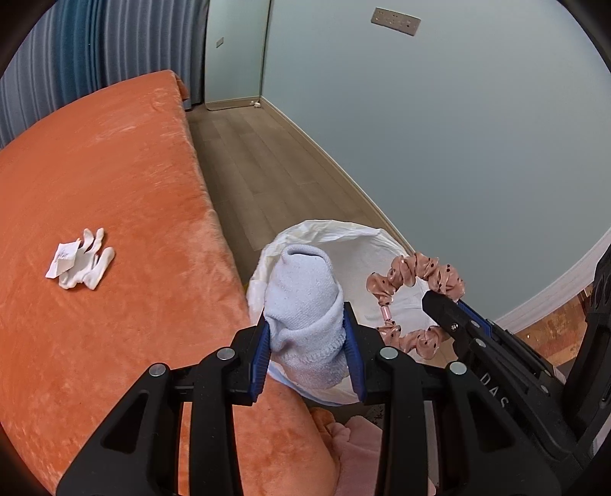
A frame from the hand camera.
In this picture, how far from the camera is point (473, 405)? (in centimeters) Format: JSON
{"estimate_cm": 4.6}
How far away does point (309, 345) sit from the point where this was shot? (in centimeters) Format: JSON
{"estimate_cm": 9.5}
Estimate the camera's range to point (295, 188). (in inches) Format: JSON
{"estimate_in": 46.3}
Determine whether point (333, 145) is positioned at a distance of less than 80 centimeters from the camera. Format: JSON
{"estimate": false}
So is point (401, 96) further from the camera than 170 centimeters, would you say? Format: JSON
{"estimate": false}
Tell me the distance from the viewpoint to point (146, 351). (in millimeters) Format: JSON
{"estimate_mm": 207}
